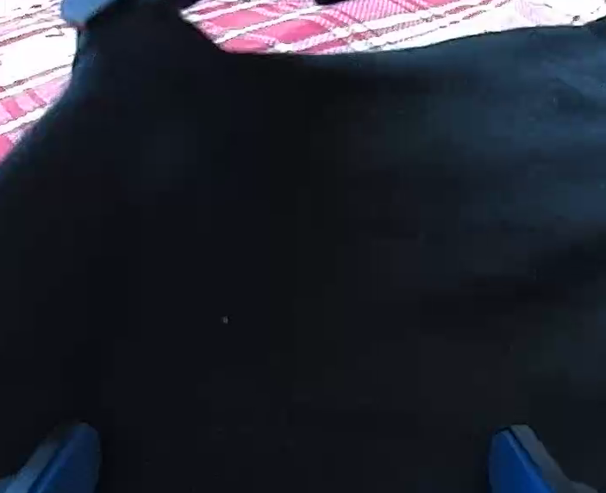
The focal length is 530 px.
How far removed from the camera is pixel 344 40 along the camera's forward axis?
26.3 cm

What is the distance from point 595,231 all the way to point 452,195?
5.3 cm

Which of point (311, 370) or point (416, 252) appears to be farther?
point (416, 252)

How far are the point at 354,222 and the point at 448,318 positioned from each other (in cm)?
4.0

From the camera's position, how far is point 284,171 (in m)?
0.159

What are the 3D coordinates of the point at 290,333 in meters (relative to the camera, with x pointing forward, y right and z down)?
(0.127, -0.003, 0.021)

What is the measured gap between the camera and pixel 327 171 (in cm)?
16.5

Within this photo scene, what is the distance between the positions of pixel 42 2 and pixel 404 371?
0.405 meters

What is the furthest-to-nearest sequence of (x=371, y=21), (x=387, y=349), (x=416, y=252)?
1. (x=371, y=21)
2. (x=416, y=252)
3. (x=387, y=349)

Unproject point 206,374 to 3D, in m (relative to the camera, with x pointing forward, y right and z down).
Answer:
(0.117, -0.022, 0.029)

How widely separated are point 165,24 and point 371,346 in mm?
101

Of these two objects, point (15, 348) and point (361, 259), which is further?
point (361, 259)

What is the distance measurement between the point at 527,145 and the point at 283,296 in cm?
11.9

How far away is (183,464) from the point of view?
4.04 inches

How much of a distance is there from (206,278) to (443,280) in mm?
64

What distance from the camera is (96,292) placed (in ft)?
0.393

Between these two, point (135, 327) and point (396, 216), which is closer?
point (135, 327)

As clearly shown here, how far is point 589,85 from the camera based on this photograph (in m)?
0.228

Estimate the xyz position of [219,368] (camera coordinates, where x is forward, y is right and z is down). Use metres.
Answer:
(0.118, -0.019, 0.028)

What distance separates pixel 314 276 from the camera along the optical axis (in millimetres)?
139

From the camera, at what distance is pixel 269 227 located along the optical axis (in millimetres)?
146

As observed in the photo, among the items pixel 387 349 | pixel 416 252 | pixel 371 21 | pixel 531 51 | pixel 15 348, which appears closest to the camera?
pixel 15 348

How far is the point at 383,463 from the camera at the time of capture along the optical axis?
0.348ft
